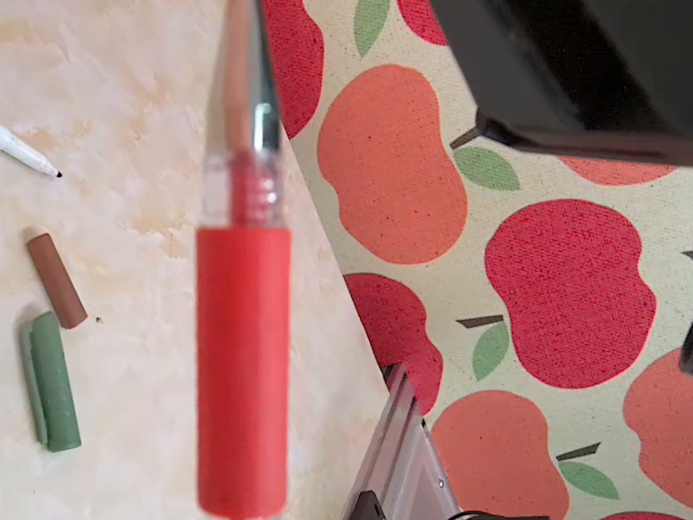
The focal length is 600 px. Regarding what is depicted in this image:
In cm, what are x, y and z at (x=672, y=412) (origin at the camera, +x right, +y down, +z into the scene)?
(31.6, 14.8, 65.3)

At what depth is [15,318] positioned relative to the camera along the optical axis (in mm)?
242

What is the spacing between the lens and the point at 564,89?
101 millimetres

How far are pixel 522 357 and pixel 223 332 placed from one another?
0.65 meters

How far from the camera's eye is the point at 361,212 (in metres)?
0.67

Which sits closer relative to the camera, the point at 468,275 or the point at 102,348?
the point at 102,348

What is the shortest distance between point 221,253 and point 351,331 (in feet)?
1.77

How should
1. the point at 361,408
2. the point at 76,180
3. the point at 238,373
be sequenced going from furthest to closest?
the point at 361,408 → the point at 76,180 → the point at 238,373

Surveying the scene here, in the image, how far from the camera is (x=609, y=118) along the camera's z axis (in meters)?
0.10

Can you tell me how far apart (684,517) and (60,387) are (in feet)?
2.23

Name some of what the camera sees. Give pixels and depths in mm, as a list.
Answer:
- red pen (241, 371): 62 mm

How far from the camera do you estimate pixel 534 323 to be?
659 millimetres

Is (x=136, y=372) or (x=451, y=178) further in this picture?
(x=451, y=178)

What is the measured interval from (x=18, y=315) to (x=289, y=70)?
456 mm

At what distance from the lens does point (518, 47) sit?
9.7 centimetres

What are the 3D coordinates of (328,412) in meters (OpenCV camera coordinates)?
(-0.018, 0.121, 0.497)

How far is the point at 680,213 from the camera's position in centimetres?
60.5

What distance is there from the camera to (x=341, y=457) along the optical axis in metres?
0.49
